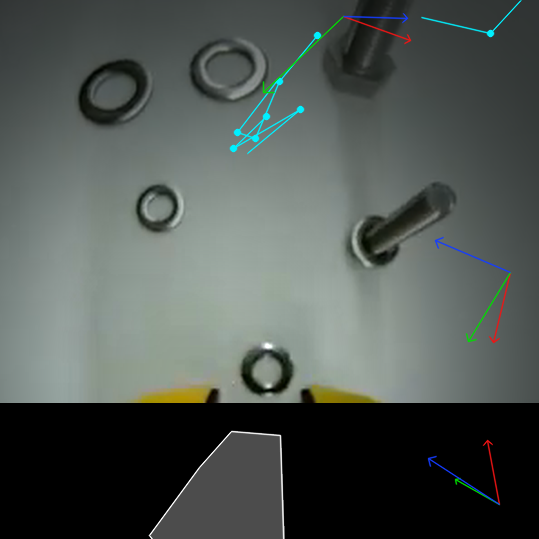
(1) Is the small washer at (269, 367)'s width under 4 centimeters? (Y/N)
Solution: Y
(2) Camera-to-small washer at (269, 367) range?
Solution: Approximately 13.2 centimeters
